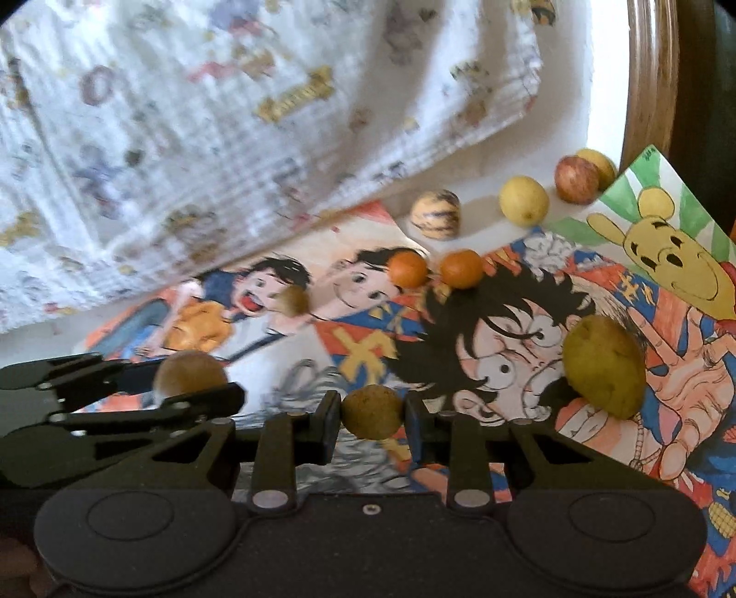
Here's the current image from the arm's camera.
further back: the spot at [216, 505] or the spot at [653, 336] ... the spot at [653, 336]
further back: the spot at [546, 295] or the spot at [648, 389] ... the spot at [546, 295]
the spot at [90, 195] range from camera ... 214 mm
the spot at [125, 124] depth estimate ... 193 mm
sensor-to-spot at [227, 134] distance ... 237 mm
